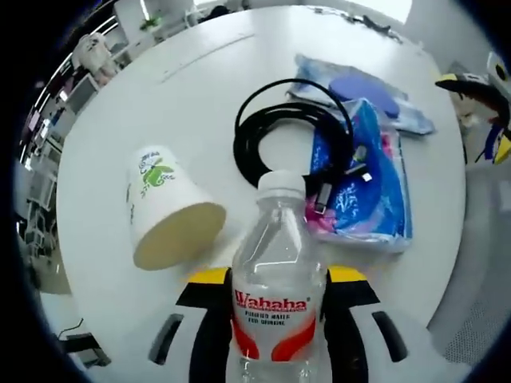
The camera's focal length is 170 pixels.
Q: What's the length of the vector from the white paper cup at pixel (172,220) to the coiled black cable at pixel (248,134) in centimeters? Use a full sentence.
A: The white paper cup at pixel (172,220) and the coiled black cable at pixel (248,134) are 10.9 centimetres apart.
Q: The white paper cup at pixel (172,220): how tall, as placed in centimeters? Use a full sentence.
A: As it sits, the white paper cup at pixel (172,220) is 6.6 centimetres tall.
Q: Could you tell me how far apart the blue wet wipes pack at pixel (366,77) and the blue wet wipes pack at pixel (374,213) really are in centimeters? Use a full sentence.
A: The vector from the blue wet wipes pack at pixel (366,77) to the blue wet wipes pack at pixel (374,213) has a length of 22.9 centimetres.
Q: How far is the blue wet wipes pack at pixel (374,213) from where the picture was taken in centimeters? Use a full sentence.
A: The blue wet wipes pack at pixel (374,213) has a depth from the camera of 10.8 centimetres.
